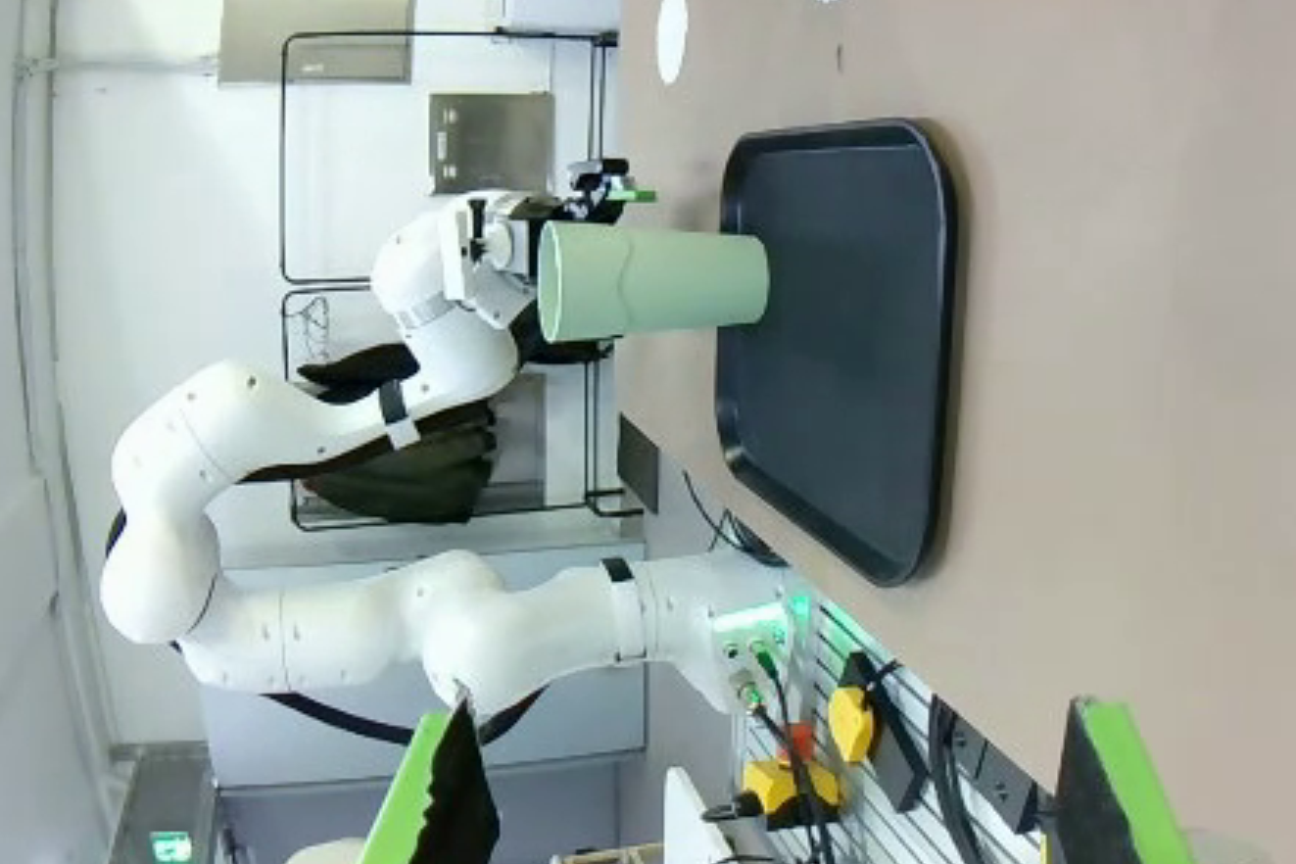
Q1. How far is it from the pale mint green tapered tumbler seen at (612, 283) over to the tray seen at (836, 386)?
A1. approximately 17.0 cm

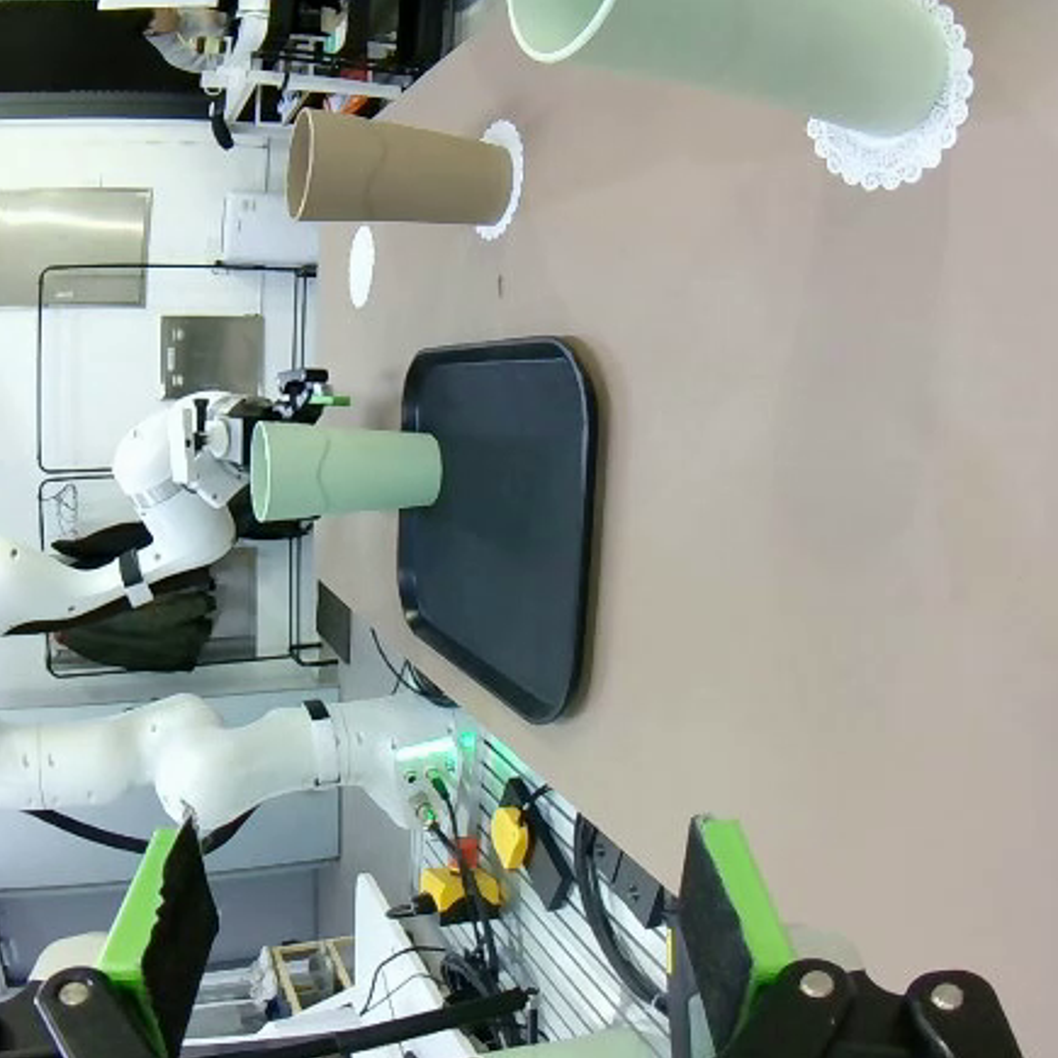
Q2. How far is it from the mint cup seen at (852, 59) over to the pale mint green tapered tumbler seen at (307, 468)?
A2. approximately 53.9 cm

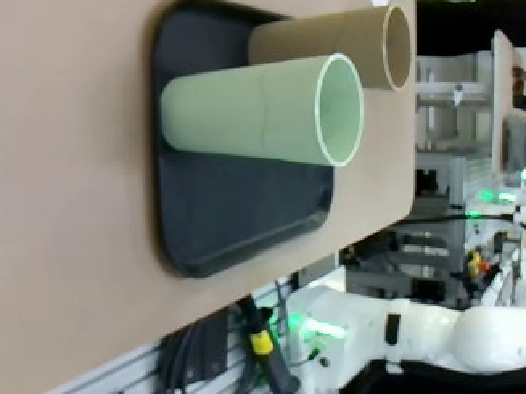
Q3. How far is it from the tray seen at (226, 206) over to the pale mint green tapered tumbler seen at (293, 110)?
A3. approximately 20.3 cm

